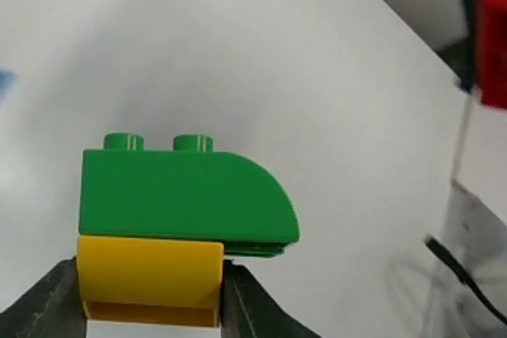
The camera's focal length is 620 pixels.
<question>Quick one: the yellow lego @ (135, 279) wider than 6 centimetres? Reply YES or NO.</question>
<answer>NO</answer>
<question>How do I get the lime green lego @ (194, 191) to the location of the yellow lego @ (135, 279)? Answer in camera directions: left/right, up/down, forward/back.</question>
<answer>Left: 1.3 centimetres / down: 1.9 centimetres / forward: 0.0 centimetres</answer>
